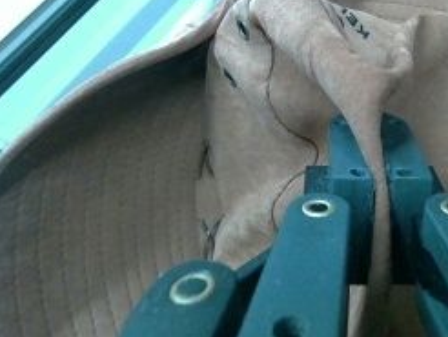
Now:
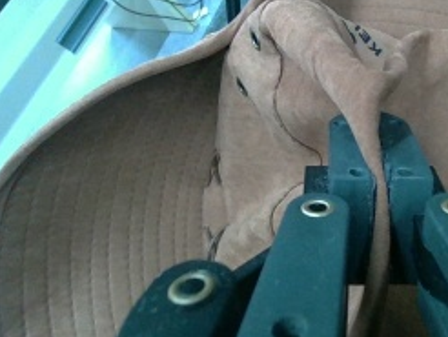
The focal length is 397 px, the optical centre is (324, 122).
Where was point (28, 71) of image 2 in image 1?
[157, 3]
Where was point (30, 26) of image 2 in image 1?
out of view
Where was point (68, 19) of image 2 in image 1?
out of view
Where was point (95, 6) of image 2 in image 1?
out of view
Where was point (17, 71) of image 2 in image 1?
[149, 1]
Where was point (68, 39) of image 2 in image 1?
out of view
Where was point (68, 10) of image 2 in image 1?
out of view
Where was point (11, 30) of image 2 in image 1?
out of view
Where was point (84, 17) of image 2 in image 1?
out of view
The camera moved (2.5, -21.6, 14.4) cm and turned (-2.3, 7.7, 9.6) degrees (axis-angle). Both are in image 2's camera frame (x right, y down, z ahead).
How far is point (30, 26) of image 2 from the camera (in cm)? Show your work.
In image 1: out of view, so can't triangulate
Depth by eye ≈ 114.5 cm
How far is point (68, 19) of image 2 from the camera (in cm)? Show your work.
In image 1: out of view, so can't triangulate
Depth by eye ≈ 123.7 cm
